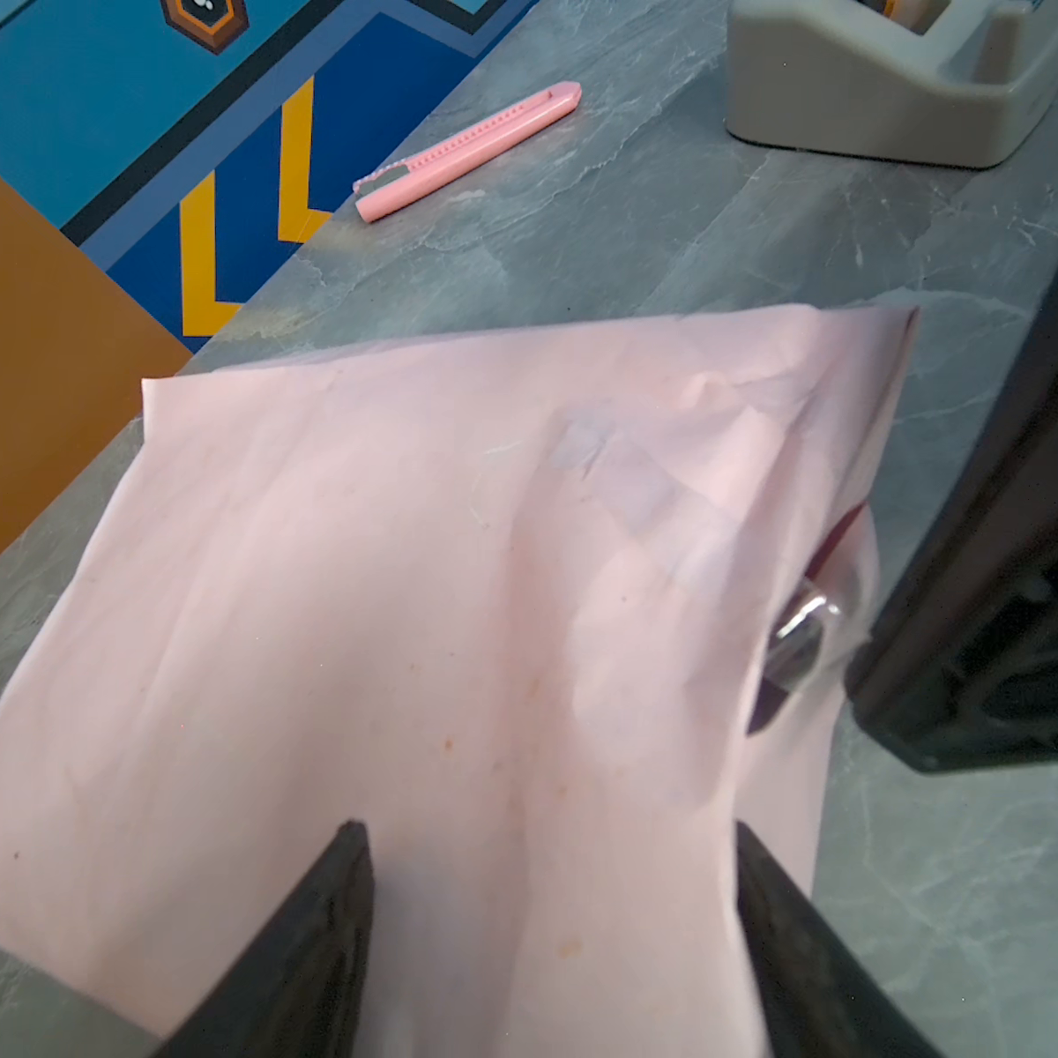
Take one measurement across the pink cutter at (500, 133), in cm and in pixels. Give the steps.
Actual size ≈ 14.0 cm
Endpoints: (356, 205), (580, 95)
Size in the image = √((580 - 356)² + (205 - 95)²) = 250 px
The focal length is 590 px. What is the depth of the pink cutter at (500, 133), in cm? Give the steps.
Distance = focal length · actual size / size in the image = 590 · 14.0 / 250 = 33.0 cm
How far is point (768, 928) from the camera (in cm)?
7.2
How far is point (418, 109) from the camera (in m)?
0.415
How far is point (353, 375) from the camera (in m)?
0.161
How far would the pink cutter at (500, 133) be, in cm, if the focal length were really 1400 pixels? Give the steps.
Distance = focal length · actual size / size in the image = 1400 · 14.0 / 250 = 78.4 cm
